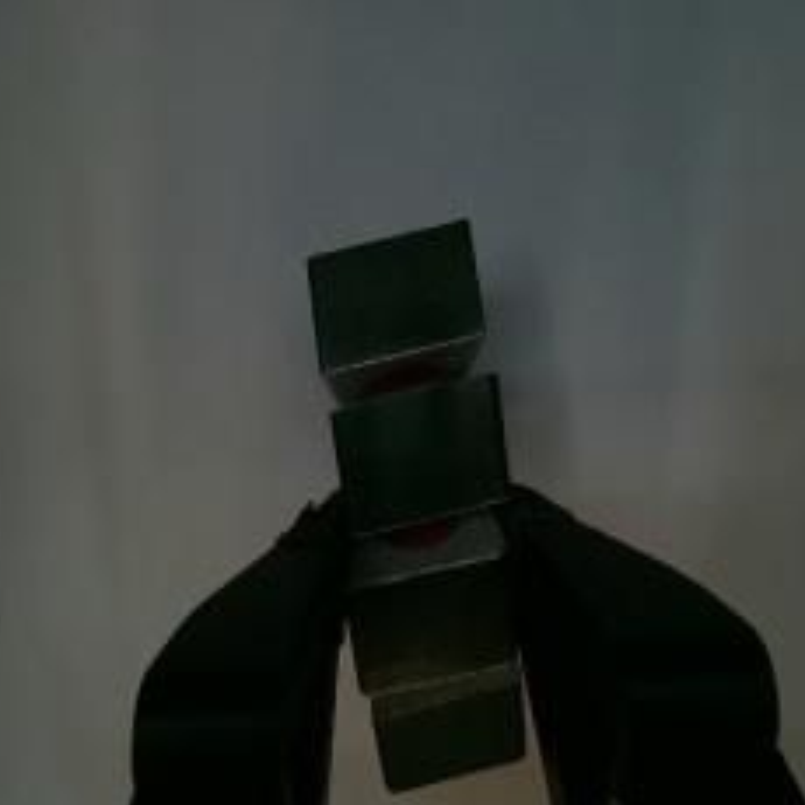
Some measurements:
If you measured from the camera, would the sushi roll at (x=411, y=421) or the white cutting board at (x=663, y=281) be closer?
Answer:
The sushi roll.
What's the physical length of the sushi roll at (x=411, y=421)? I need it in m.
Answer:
0.032 meters.
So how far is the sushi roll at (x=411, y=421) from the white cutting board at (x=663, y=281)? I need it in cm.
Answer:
8.9 centimeters.
